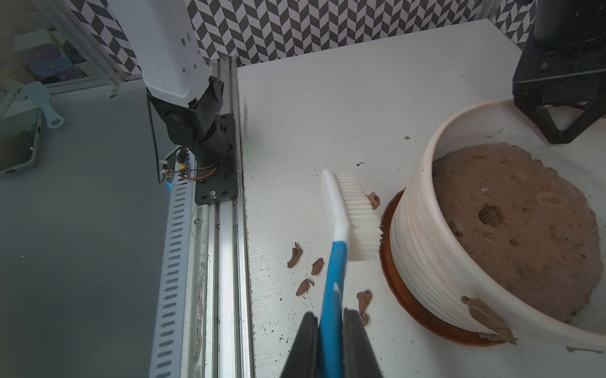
Query: Find the depth of the dull brown dried mud at (487,316).
Options: 4 centimeters | 2 centimeters | 8 centimeters | 15 centimeters
Result: 15 centimeters
Query: Measure how far point (490,229) and the dull brown dried mud at (487,316) are from each other.
Options: 8 centimeters | 5 centimeters | 3 centimeters | 2 centimeters
Result: 8 centimeters
Query: How far off is point (444,342) from whoever took this picture?
Options: 42 centimeters | 26 centimeters | 16 centimeters | 10 centimeters
Result: 26 centimeters
Query: Find the distance between point (156,35) and the camera.
Options: 32 centimeters | 21 centimeters | 14 centimeters | 47 centimeters
Result: 21 centimeters
Query: What's the distance between point (407,192) and point (444,342)?
Options: 19 centimeters | 32 centimeters | 54 centimeters | 11 centimeters
Result: 19 centimeters
Query: Tell me the distance between the camera and point (109,101).
Options: 28 centimeters | 16 centimeters | 49 centimeters
Result: 49 centimeters
Query: Give me the depth of point (534,218).
Options: 13 centimeters | 20 centimeters
Result: 20 centimeters
